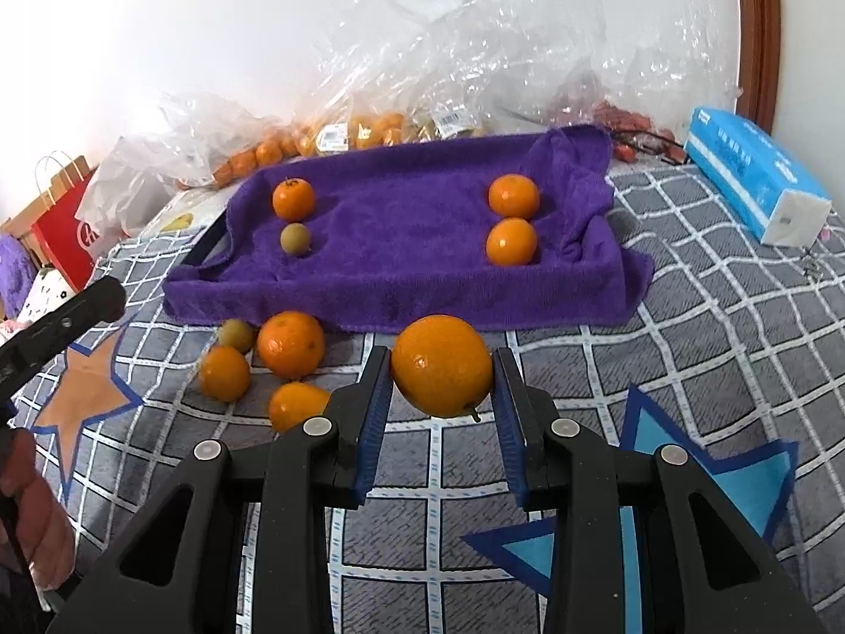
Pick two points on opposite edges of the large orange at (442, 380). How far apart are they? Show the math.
Physical size: about 3.1 cm
Endpoints: (434, 316), (448, 417)
Size in the image = sqrt((448 - 434)^2 + (417 - 316)^2) = 102 px
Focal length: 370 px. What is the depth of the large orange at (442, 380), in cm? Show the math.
Distance from the camera = focal length * physical size / size in the image = 370 * 3.1 / 102 = 11.2 cm
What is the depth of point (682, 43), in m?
0.324
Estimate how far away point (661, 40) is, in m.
0.399
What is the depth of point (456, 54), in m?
0.383
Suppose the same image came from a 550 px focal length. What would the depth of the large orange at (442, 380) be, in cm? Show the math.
Distance from the camera = focal length * physical size / size in the image = 550 * 3.1 / 102 = 16.7 cm
